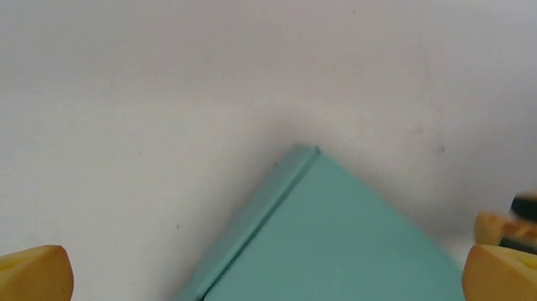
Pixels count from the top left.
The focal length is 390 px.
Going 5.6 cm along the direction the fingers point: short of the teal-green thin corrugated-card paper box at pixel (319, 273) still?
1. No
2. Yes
2

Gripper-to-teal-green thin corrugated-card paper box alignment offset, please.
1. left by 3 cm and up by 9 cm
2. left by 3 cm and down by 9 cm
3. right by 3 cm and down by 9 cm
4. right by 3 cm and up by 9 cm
3

